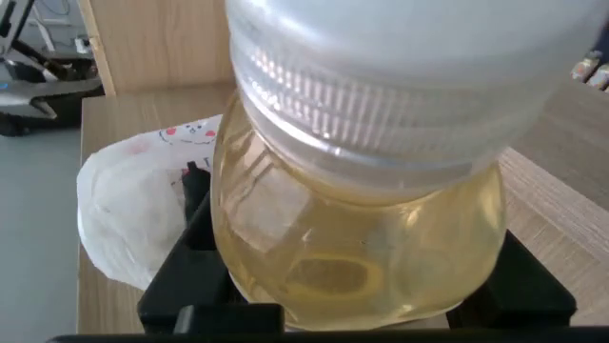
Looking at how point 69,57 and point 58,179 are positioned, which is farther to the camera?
point 69,57

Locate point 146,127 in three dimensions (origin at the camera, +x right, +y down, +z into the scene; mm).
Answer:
(-301, -80, 589)

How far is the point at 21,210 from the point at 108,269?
4.039 feet

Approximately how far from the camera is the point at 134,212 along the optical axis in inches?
13.62

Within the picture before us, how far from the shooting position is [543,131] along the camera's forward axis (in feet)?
0.71

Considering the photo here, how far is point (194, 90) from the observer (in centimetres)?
73.3

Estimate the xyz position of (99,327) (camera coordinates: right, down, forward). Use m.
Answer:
(-0.211, 0.162, 0.316)

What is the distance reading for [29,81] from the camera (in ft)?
4.87

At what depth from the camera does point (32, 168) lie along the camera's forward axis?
1352 millimetres

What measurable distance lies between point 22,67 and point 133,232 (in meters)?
1.71

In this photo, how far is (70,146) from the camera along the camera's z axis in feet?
4.90

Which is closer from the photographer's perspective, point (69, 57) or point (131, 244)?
point (131, 244)

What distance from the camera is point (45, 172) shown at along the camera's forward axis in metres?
1.35

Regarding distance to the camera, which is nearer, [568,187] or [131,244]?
[568,187]

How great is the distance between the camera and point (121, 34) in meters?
0.63

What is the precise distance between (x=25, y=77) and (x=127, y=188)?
1.68 meters

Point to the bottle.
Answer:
(362,219)

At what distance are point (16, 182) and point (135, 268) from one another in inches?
55.48
